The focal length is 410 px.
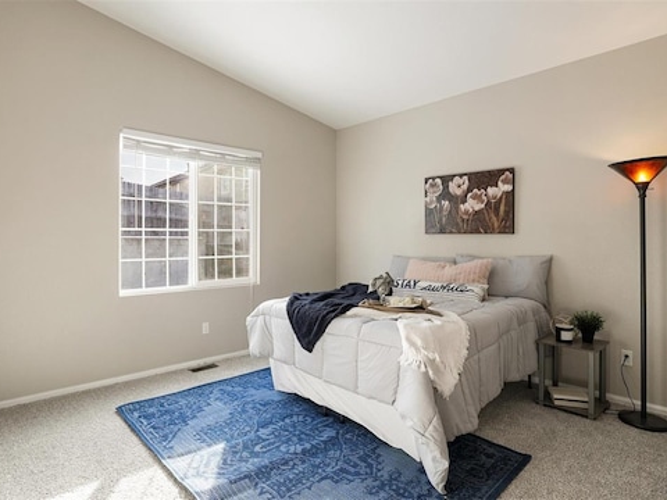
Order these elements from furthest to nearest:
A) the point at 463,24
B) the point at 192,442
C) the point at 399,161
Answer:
the point at 399,161 → the point at 463,24 → the point at 192,442

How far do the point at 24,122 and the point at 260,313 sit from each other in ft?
7.36

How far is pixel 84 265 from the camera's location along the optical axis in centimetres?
317

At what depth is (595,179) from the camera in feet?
10.5

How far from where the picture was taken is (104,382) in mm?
3269

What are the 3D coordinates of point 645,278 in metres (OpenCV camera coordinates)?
(2.08, 0.19, 2.83)

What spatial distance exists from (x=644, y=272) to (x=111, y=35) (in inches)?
173

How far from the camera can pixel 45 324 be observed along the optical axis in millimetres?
2992

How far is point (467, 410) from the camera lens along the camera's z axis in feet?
7.36

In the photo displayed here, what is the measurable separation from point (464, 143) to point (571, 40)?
1.14 metres

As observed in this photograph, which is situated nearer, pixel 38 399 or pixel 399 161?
pixel 38 399

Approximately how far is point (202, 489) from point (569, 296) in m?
2.97

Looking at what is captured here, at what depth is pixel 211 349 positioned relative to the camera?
3.96 m

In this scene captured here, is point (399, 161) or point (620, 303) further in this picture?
point (399, 161)

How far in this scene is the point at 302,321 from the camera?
8.72ft

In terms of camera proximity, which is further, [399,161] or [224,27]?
[399,161]

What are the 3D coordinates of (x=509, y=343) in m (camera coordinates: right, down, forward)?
(1.17, 0.63, 2.78)

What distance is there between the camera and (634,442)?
2494 mm

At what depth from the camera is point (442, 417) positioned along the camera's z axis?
2118 mm

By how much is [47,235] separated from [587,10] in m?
4.05

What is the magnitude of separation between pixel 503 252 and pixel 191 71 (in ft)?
10.9

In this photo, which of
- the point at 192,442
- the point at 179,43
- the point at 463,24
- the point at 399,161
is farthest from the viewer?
the point at 399,161

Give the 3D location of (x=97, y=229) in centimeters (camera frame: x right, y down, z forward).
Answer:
(-194, -17, 324)
